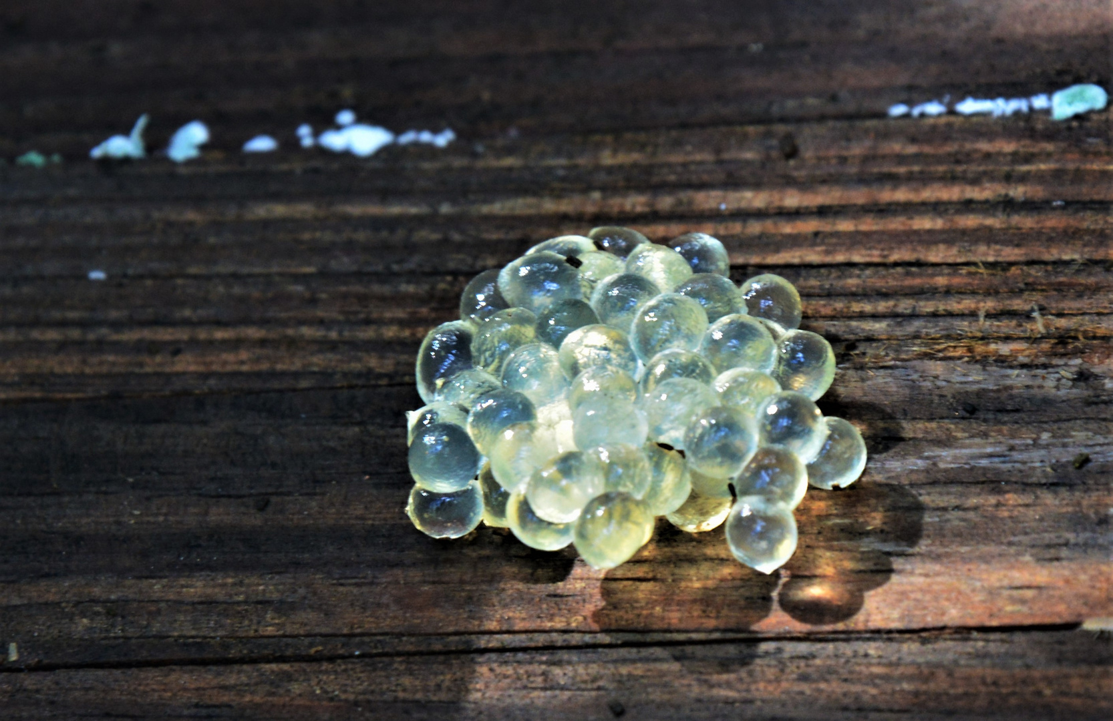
Tell me the distance from the viewpoint to the slug egg cluster.
A: 4.5 inches
B: 3.1 inches
B: 3.1 inches
The slug egg cluster at (623, 403) is how far from the translucent egg at (539, 280)?
0.5 inches
How far away from the viewer does the surface at (503, 286) sit?
A: 5.6 inches
B: 9.0 inches
C: 14.6 inches
D: 3.5 inches
D: 3.5 inches
Does the translucent egg at (539, 280) appear closer to the camera than the white speck at (356, 139) in this picture?
A: No
B: Yes
B: Yes
